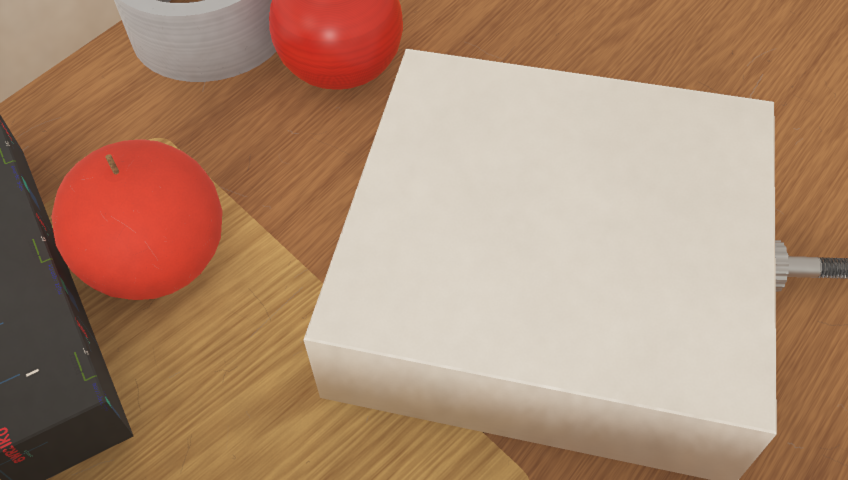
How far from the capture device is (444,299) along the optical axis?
13.24 inches

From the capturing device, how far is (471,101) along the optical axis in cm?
39.8

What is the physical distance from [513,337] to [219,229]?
149 mm

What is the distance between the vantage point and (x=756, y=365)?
1.040 ft

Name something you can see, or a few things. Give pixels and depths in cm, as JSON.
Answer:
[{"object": "box", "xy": [561, 265], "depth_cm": 34.4}]

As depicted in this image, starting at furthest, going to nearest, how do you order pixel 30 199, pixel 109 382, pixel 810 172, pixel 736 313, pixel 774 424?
pixel 810 172
pixel 30 199
pixel 109 382
pixel 736 313
pixel 774 424

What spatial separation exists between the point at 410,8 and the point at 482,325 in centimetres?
26.2

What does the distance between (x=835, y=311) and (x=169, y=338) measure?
0.309 meters

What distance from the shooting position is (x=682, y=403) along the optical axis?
1.013 feet

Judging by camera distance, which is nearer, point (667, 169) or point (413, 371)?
point (413, 371)

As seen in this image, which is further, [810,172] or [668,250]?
[810,172]

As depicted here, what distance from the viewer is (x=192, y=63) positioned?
477mm

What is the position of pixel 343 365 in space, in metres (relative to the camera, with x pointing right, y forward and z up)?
(-0.032, 0.339, -0.050)

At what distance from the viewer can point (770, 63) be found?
19.19 inches

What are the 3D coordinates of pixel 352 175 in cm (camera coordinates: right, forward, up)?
(-3.8, 44.6, 3.4)

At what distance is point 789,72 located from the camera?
0.483 meters

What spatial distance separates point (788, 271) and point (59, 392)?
0.316m

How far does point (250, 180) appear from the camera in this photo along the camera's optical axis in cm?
44.5
